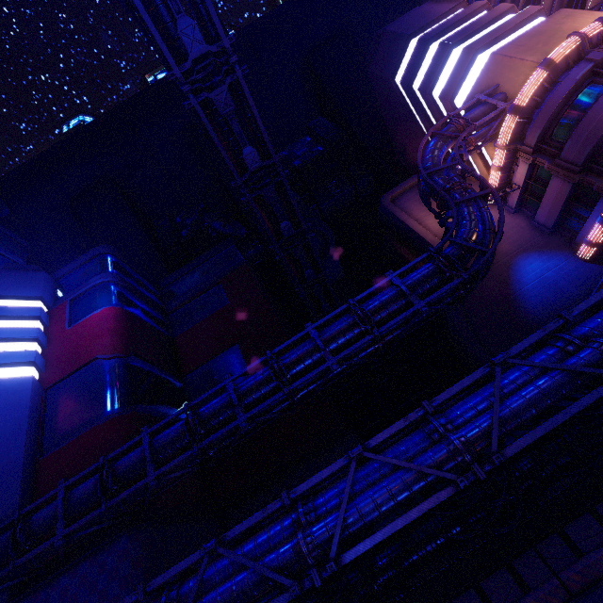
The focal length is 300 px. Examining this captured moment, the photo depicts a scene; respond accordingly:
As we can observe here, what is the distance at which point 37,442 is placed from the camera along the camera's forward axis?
20.1 m

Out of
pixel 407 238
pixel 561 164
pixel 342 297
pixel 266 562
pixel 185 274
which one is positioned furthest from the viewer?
pixel 342 297

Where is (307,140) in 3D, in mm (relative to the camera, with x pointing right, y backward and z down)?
(1271, -62562, -33334)

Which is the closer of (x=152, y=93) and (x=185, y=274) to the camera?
(x=185, y=274)

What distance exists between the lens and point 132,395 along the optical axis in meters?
21.4

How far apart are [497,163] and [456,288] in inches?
508

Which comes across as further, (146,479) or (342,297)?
(342,297)

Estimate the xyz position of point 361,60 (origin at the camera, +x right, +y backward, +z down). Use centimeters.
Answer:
(1086, -5475, -4371)

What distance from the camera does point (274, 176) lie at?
54.6 ft

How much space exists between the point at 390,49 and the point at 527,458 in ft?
112

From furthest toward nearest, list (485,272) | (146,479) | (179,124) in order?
(179,124), (485,272), (146,479)

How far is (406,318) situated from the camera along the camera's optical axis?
50.0 feet

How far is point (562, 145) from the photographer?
713 inches

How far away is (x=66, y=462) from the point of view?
18.6 meters

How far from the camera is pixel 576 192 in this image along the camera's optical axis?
19.0 metres

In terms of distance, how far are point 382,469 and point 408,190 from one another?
1013 inches

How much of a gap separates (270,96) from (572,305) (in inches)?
2308

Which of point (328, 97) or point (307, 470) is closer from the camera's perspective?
point (307, 470)

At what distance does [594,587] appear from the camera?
704 centimetres

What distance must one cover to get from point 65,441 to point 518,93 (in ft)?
124

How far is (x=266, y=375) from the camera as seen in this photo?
15.2 meters

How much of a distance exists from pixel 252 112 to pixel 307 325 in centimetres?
1049

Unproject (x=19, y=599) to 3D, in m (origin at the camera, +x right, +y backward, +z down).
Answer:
(-13.49, -14.41, 14.26)
